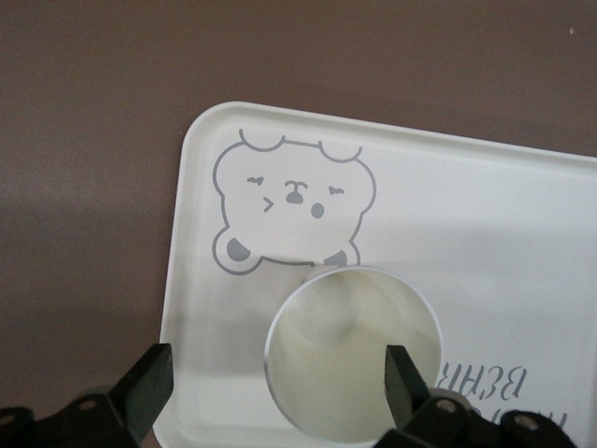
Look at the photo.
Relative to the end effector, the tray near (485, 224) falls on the right.
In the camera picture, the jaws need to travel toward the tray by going up.
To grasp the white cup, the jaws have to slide right.
